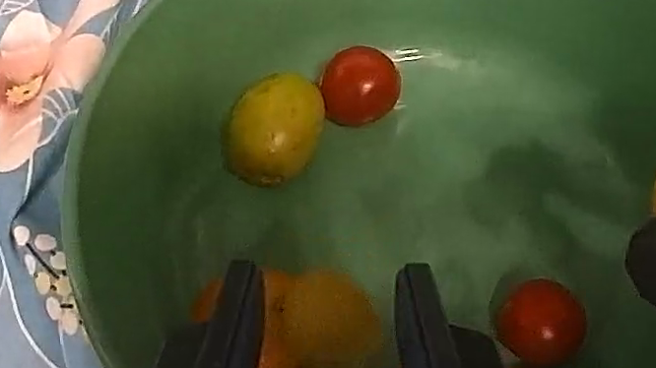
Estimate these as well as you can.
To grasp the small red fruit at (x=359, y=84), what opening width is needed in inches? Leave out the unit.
1.2
